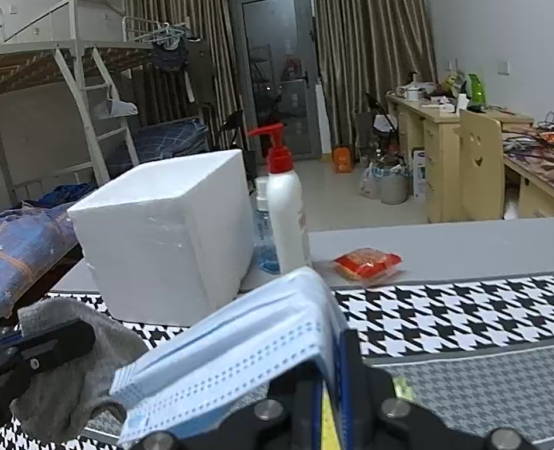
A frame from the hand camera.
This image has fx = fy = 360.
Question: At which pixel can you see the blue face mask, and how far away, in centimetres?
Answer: (x=236, y=357), 10 centimeters

